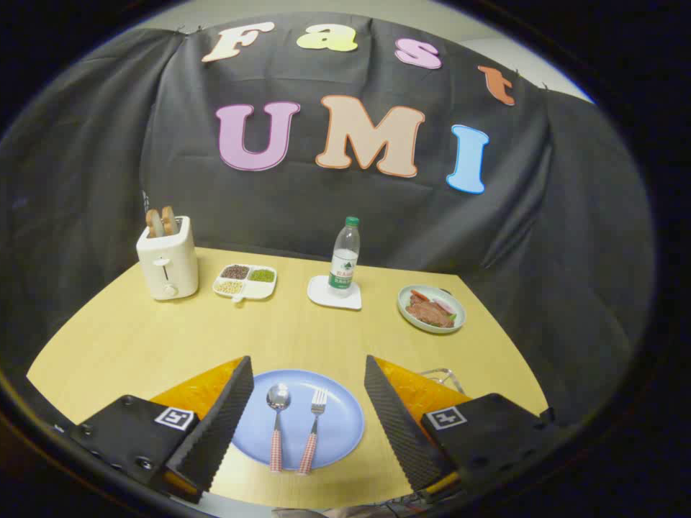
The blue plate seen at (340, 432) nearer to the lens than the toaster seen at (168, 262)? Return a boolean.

true

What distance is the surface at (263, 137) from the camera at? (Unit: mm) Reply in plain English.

In this image, the depth of the surface at (263, 137) is roughly 683 mm.

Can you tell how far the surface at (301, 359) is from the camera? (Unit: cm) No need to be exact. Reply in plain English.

The distance between the lens and the surface at (301, 359) is 39 cm.

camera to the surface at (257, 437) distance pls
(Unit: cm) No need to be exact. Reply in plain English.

The distance between the lens and the surface at (257, 437) is 21 cm.

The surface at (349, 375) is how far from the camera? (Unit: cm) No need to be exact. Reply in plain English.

Measured from the camera, the surface at (349, 375) is 37 cm away.

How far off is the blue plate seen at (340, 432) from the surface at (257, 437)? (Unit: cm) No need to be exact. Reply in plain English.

The straight-line distance between the surface at (257, 437) and the blue plate seen at (340, 432) is 12 cm.

